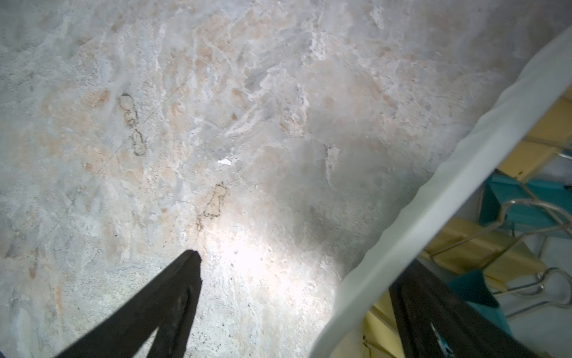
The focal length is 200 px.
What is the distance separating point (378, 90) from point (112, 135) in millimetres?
229

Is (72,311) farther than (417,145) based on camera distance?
Yes

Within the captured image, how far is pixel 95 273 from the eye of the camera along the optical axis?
175mm

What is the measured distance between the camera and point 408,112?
0.124m

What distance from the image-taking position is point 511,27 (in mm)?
119

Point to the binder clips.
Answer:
(523, 207)

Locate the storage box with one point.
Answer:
[433, 198]

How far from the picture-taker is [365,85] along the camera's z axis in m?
0.133

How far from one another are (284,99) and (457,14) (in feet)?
0.391

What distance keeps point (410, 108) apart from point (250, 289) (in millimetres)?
154

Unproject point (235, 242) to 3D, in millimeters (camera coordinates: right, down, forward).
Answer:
(-38, 45, 148)

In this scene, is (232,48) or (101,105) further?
(101,105)

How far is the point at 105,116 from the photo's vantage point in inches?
7.50

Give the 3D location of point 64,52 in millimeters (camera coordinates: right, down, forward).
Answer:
(-236, -123, 212)

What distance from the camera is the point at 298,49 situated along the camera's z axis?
14.5 centimetres

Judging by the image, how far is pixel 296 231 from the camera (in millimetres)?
139

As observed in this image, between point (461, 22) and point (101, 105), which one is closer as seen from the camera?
point (461, 22)

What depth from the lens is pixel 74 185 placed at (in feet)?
0.627

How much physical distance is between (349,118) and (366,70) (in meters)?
0.031
